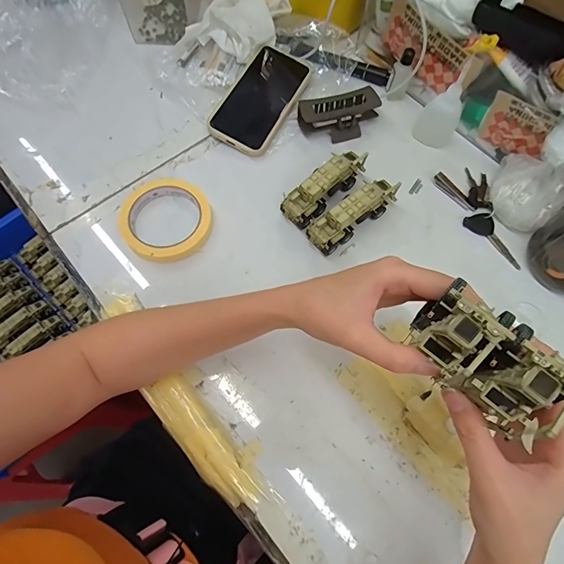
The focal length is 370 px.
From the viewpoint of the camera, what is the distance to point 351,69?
1.628 ft

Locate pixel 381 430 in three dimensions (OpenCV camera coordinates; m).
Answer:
(0.094, 0.141, 0.350)

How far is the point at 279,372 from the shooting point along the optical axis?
36.9cm

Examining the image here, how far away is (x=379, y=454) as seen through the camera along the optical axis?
1.123ft

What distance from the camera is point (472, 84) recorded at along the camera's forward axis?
46.2cm

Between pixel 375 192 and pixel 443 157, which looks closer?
pixel 375 192

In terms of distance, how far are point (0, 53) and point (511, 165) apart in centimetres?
66.0

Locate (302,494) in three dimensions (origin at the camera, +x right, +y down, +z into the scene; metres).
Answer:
(0.019, 0.190, 0.329)

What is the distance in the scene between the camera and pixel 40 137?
0.457 m

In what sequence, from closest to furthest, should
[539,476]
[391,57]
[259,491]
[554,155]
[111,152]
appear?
[539,476]
[259,491]
[554,155]
[111,152]
[391,57]

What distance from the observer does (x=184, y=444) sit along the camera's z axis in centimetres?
34.2

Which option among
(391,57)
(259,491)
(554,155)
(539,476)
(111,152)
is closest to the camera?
(539,476)

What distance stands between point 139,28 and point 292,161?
320mm

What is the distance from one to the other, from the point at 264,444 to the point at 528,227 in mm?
373

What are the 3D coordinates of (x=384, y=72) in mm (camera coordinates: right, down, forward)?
(140, -287, 503)

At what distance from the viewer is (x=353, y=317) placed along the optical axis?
23.1 cm

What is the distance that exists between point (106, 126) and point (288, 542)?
50.0 cm

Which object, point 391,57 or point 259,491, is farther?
point 391,57

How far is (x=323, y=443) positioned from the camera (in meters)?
0.345

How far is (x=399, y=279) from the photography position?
0.756 feet

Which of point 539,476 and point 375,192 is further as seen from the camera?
point 375,192

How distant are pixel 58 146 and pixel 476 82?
0.523m

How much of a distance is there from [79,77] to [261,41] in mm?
247
